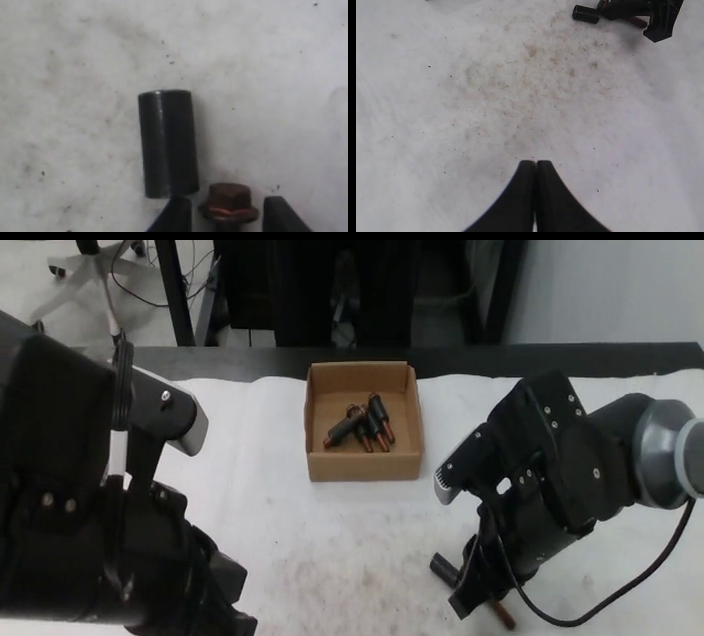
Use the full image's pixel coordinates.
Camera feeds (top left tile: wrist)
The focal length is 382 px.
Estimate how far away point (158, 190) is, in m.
0.12
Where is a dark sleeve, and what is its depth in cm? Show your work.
Position in the image: (167, 144)
Edge pixels: (142, 145), (195, 141)
Span in the image = sqrt((195 - 142)^2 + (145 - 141)^2) = 53 px
Actual span ≈ 1.7 cm
Distance from the camera = focal length * actual span / span in the image = 382 * 1.7 / 53 = 12.3 cm
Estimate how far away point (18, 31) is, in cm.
13.3
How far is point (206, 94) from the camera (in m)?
0.14
